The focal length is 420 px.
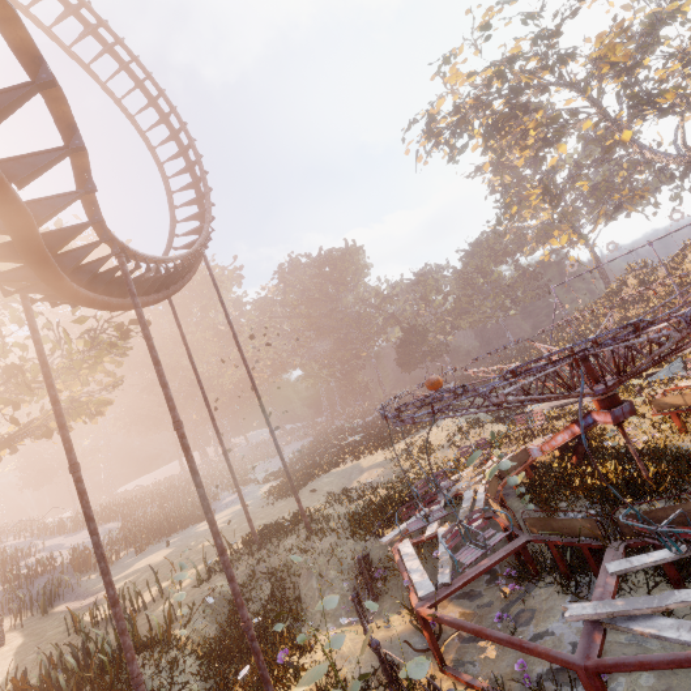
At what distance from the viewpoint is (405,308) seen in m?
67.6

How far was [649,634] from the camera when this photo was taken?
521cm

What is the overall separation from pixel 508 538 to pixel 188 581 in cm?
1226

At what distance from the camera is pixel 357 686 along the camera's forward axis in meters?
5.17

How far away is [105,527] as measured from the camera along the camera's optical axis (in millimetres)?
37761

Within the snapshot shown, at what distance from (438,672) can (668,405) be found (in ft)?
30.8

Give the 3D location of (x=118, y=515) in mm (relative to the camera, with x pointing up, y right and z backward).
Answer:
(-15636, -21221, -39593)

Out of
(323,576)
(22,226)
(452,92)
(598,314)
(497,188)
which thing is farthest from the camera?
(497,188)

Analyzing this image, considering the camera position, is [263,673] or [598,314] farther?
[598,314]

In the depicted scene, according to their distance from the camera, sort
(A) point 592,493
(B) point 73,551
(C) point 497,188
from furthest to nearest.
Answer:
1. (C) point 497,188
2. (B) point 73,551
3. (A) point 592,493

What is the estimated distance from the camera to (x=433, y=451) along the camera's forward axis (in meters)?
20.7

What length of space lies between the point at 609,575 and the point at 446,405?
366cm

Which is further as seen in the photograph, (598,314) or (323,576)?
(598,314)

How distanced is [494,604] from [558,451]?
6162mm

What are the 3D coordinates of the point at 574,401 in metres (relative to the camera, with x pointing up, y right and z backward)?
(-2.77, 11.65, -21.84)

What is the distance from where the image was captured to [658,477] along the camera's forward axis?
33.4ft

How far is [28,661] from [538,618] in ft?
54.4

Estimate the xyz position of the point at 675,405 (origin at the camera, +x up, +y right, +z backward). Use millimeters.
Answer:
(-1604, 9126, -11890)

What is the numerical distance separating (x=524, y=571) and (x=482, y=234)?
62.6m

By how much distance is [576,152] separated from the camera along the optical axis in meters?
62.4

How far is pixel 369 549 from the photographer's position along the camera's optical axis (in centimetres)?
1274

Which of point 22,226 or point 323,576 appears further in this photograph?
point 323,576

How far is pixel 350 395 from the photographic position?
245ft
